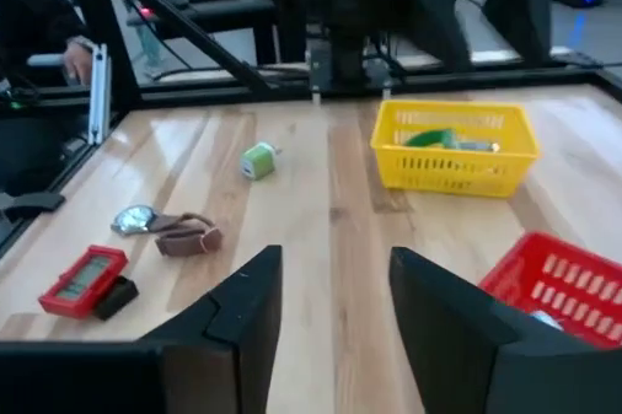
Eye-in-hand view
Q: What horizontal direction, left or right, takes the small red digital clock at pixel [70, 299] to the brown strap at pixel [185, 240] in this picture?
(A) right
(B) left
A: A
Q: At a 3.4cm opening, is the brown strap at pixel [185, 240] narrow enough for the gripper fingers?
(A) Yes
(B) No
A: B
